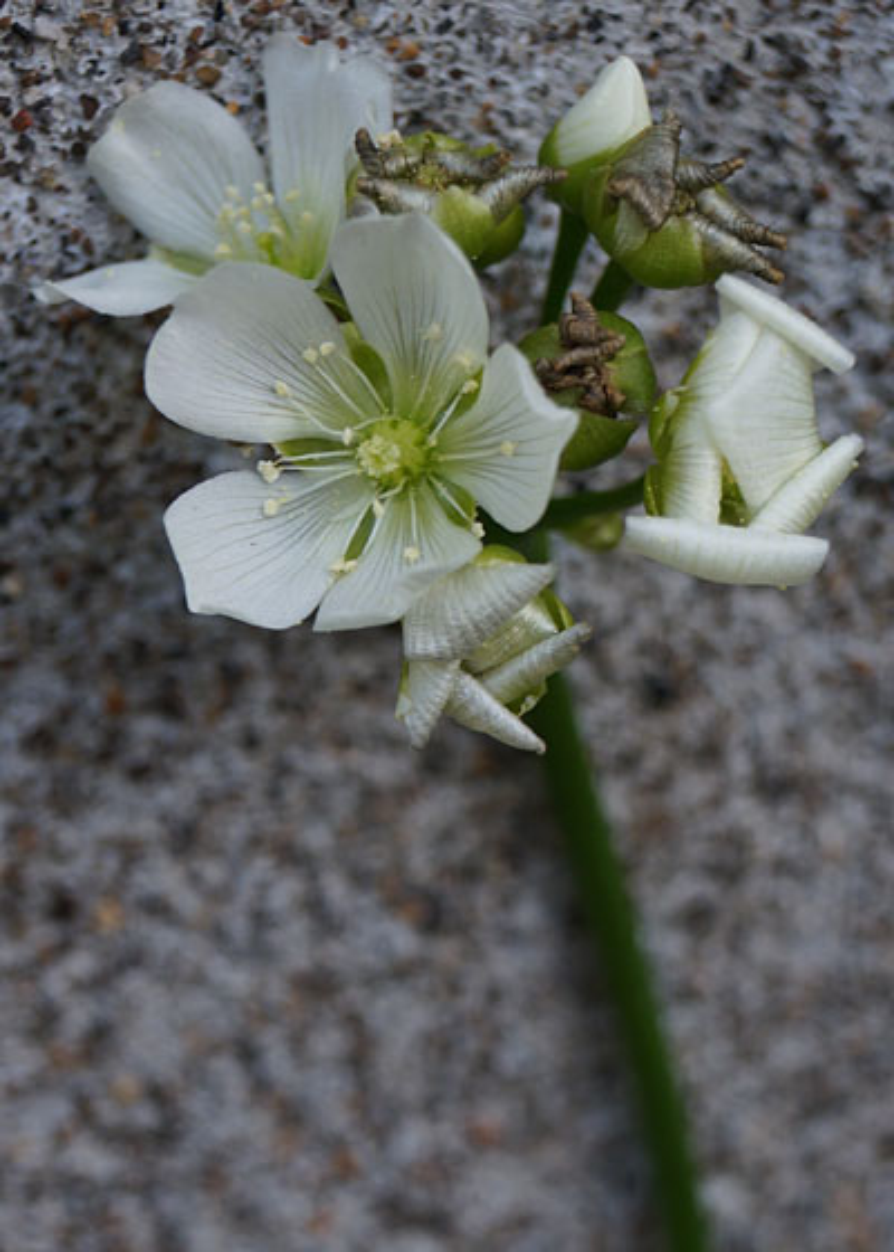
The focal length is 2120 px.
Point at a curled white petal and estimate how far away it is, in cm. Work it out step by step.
Position in the image: (318, 135)
Edge pixels: (309, 276), (322, 43)
Apparent span = sqrt((322 - 309)^2 + (276 - 43)^2) = 233 px
True span ≈ 1.2 cm
Depth = focal length * true span / apparent span = 2120 * 1.2 / 233 = 10.9 cm
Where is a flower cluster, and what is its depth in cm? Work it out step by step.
Position in the image: (421, 378)
Edge pixels: (92, 171), (823, 539)
Apparent span = sqrt((823 - 92)^2 + (539 - 171)^2) = 818 px
True span ≈ 3.8 cm
Depth = focal length * true span / apparent span = 2120 * 3.8 / 818 = 9.8 cm
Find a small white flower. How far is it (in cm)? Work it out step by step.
Position in the image: (387, 412)
Edge pixels: (204, 609), (472, 273)
Apparent span = sqrt((472 - 204)^2 + (609 - 273)^2) = 430 px
True span ≈ 2.1 cm
Depth = focal length * true span / apparent span = 2120 * 2.1 / 430 = 10.4 cm
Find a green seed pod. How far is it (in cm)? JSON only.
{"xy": [600, 392], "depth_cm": 9.6}
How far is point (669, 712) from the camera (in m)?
0.133
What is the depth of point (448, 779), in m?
0.134
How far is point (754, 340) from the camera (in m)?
0.097
